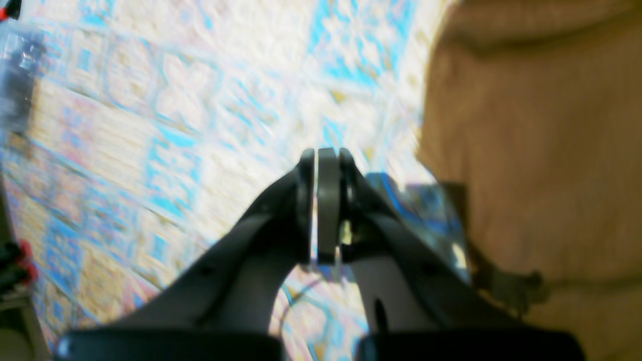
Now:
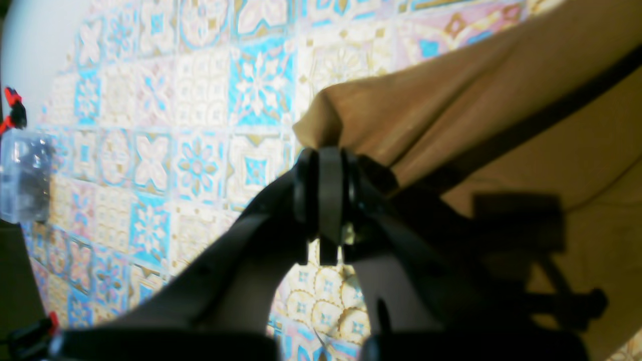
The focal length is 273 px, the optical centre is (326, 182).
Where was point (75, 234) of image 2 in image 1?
[62, 156]
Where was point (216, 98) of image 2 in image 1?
[291, 31]
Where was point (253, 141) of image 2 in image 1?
[336, 96]
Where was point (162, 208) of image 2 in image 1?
[192, 150]
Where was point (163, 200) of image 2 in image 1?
[194, 141]
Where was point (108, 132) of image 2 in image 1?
[121, 39]
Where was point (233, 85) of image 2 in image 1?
[318, 19]
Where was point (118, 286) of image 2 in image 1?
[122, 228]
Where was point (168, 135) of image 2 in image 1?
[212, 62]
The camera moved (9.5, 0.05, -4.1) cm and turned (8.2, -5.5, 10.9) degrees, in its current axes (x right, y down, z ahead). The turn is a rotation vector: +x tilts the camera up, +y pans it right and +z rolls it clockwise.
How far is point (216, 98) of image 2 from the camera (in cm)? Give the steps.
In image 1: (291, 31)
Lens distortion: small
Corrected for the turn = (291, 31) rotated by (-8.2, 5.5, -10.9) degrees = (296, 86)
Parallax in x = 296 − 216 = 80 px
Pixels from centre = 296 − 326 = -30 px
Depth = (focal length × move right − pixels from centre × move ahead) / parallax = (273 × 9.5 − (-30) × (-4.1)) / 80 = (2593.5 − 123) / 80 = 2470.5 / 80 = 30.9 cm
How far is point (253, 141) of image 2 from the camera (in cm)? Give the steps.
In image 1: (336, 96)
Lens distortion: small
Corrected for the turn = (336, 96) rotated by (-8.2, 5.5, -10.9) degrees = (349, 134)
Parallax in x = 349 − 253 = 96 px
Pixels from centre = 349 − 326 = 23 px
Depth = (focal length × move right − pixels from centre × move ahead) / parallax = (273 × 9.5 − 23 × (-4.1)) / 96 = (2593.5 − (-94.3)) / 96 = 2687.8 / 96 = 28.0 cm
